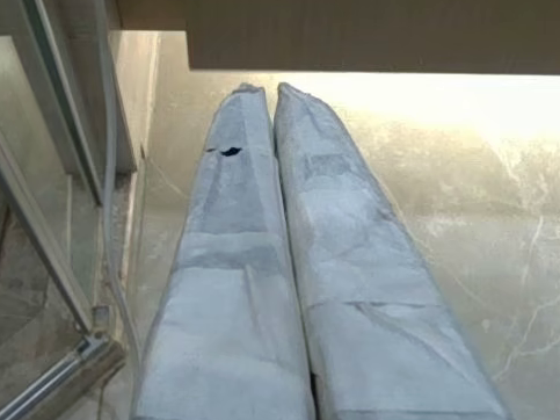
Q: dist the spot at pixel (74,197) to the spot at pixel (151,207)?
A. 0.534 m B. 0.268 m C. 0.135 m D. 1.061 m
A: C
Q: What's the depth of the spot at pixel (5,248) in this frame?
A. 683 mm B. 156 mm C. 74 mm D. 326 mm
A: A
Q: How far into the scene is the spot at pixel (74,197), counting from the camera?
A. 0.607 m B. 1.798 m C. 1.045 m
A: A
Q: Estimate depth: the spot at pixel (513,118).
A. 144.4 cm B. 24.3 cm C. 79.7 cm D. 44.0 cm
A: C
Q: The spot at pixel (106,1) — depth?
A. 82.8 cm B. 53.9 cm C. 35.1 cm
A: B
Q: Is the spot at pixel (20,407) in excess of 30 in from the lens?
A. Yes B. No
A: B
